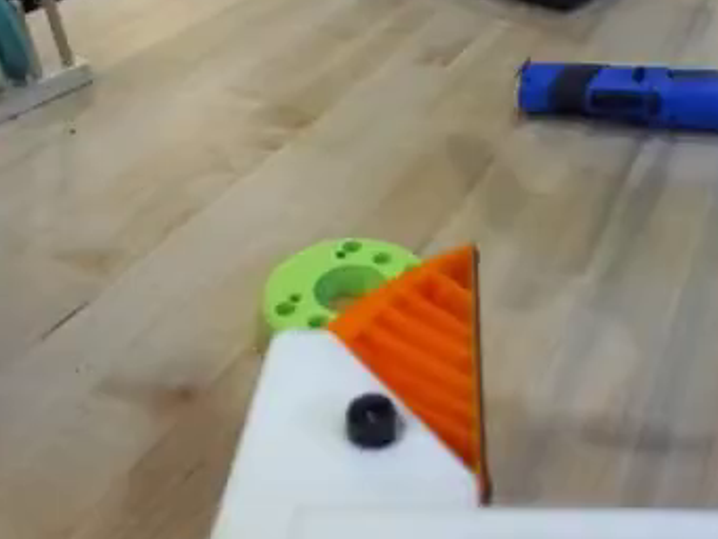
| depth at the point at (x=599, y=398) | 359 mm. |
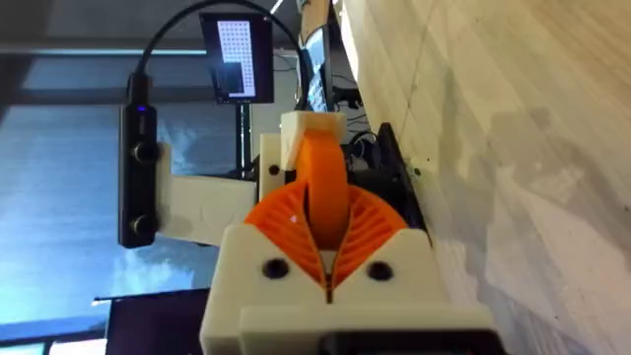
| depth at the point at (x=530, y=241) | 254 mm. |
